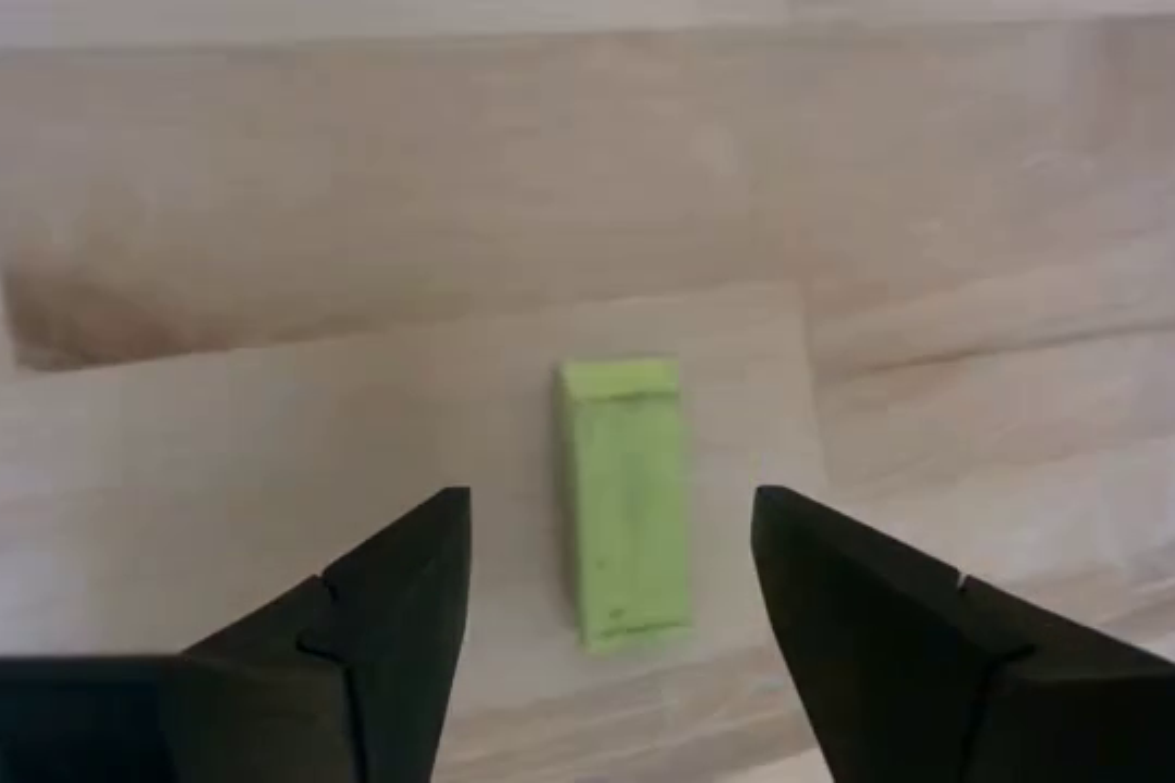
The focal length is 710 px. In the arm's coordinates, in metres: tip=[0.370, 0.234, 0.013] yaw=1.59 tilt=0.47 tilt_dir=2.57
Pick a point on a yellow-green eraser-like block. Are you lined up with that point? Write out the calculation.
Yellow-green eraser-like block: at (619, 394)
Spot straight below the gripper: (577, 500)
Offset right in the picture ≈ 0.007 m
Offset up in the picture ≈ 0.019 m
Picture right, in the arm's axes = (cos(yaw), sin(yaw)) = (cos(1.59), sin(1.59)) = (-0.019, 1.000)
Picture up, in the arm's axes = (-sin(yaw), cos(yaw)) = (-1.000, -0.019)
Move = offset right * picture right + offset up * picture up = 0.007 * (-0.019, 1.000) + 0.019 * (-1.000, -0.019) = (-0.019, 0.007) m
Goal = tip + move = (0.370, 0.234) + (-0.019, 0.007) = (0.351, 0.241) m
Length of the move = sqrt((-0.019)^2 + 0.007^2) = 0.02025 m
Lined up (within 0.02 m)? 0.02025 >= 0.02, so no
